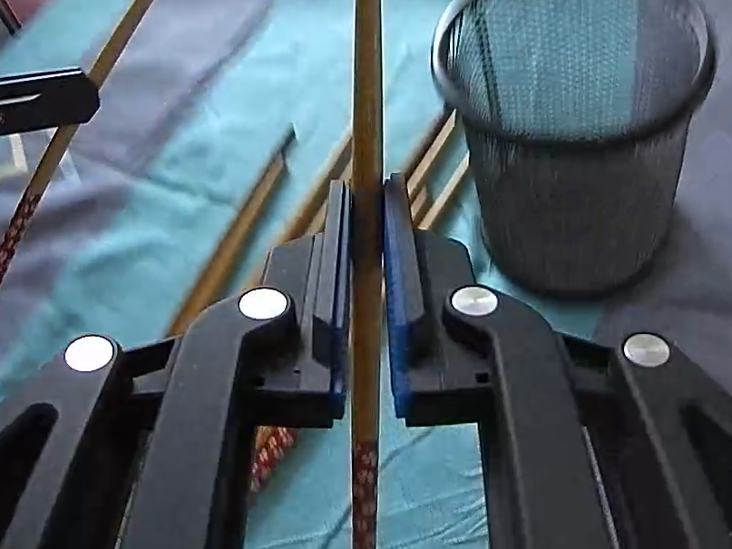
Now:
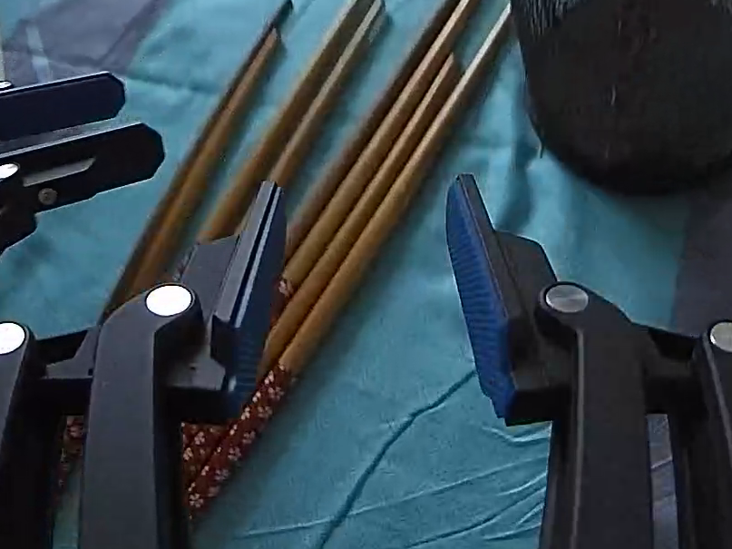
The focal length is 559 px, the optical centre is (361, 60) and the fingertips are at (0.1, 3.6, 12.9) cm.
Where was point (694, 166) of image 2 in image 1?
[604, 281]
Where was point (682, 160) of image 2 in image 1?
[597, 275]
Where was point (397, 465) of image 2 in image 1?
[379, 492]
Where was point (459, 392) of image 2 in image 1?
[429, 437]
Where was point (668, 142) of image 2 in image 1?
[586, 263]
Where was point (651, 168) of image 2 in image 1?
[572, 282]
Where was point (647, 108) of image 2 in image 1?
[570, 241]
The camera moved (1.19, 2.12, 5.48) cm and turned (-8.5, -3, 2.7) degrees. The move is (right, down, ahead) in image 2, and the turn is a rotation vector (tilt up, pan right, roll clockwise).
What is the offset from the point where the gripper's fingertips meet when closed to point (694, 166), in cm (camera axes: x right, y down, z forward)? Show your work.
Match in image 1: (604, 281)
Lens distortion: too large to triangulate
Estimated depth ~ 12.9 cm
Right of the camera ~ 8.9 cm
Down from the camera ~ 2.8 cm
Offset = (right, down, depth) - fingertips = (8.9, 2.8, 12.9) - (0.1, 3.6, 12.9) = (8.8, -0.8, 0.0) cm
Is that point where the fingertips would close? no
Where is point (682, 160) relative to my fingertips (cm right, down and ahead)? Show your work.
Match in image 1: (597, 275)
Lens distortion: too large to triangulate
Estimated depth ~ 12.8 cm
Right of the camera ~ 8.4 cm
Down from the camera ~ 2.6 cm
Offset = (right, down, depth) - fingertips = (8.4, 2.6, 12.8) - (0.1, 3.6, 12.9) = (8.3, -1.0, -0.1) cm
Is that point where the fingertips would close? no
